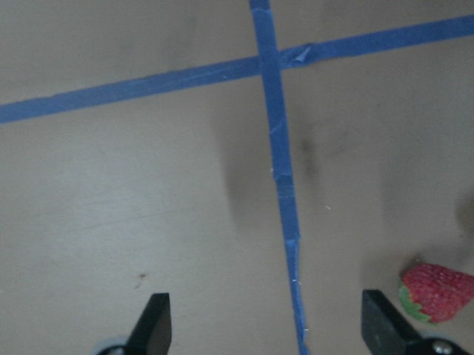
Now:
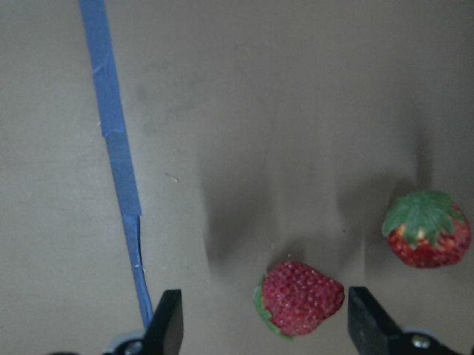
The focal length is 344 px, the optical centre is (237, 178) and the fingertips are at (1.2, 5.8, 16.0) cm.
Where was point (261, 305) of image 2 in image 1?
[409, 300]
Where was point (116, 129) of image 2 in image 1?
[284, 173]
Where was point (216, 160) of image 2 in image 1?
[361, 190]
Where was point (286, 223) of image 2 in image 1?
[415, 234]
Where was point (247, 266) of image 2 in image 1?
[384, 272]
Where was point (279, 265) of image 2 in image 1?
[417, 267]
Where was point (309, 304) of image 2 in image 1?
[455, 294]
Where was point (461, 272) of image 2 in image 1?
out of view
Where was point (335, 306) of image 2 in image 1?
[473, 294]
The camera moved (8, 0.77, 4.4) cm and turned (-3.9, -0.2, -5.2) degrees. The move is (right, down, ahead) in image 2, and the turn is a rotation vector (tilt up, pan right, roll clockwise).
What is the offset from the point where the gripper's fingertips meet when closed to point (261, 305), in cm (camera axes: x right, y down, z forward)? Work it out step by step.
Match in image 1: (409, 300)
Lens distortion: small
Without the rotation = (409, 300) rotated by (3.9, 0.2, 5.2) degrees = (396, 289)
Shift in x = 396 − 261 = 135 px
Pixels from centre = 396 − 237 = 159 px
Depth = (focal length × move right − pixels from centre × move ahead) ÷ shift = (344 × 8 − 159 × 4.4) ÷ 135 = (2752 − 699.6) ÷ 135 = 2052.4 ÷ 135 = 15.2 cm
Right of the camera = (x − centre x) × depth ÷ focal length = (261 − 237) × 15.2 ÷ 344 = 1.1 cm
Down from the camera = (y − centre y) × depth ÷ focal length = (305 − 178) × 15.2 ÷ 344 = 5.6 cm
From the fingertips = (right, down, depth) − fingertips = (1.1, 5.6, 15.2) − (1.2, 5.8, 16.0) = (-0.1, -0.2, -0.8) cm
Between the fingers? yes
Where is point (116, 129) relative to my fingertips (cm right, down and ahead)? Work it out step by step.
Match in image 1: (284, 173)
Lens distortion: small
Without the rotation = (284, 173) rotated by (3.9, 0.2, 5.2) degrees = (287, 154)
Shift in x = 287 − 116 = 171 px
Pixels from centre = 287 − 237 = 50 px
Depth = (focal length × move right − pixels from centre × move ahead) ÷ shift = (344 × 8 − 50 × 4.4) ÷ 171 = (2752 − 220) ÷ 171 = 2532 ÷ 171 = 14.8 cm
Right of the camera = (x − centre x) × depth ÷ focal length = (116 − 237) × 14.8 ÷ 344 = -5.2 cm
Down from the camera = (y − centre y) × depth ÷ focal length = (129 − 178) × 14.8 ÷ 344 = -2.1 cm
From the fingertips = (right, down, depth) − fingertips = (-5.2, -2.1, 14.8) − (1.2, 5.8, 16.0) = (-6.4, -7.9, -1.2) cm
Between the fingers? no
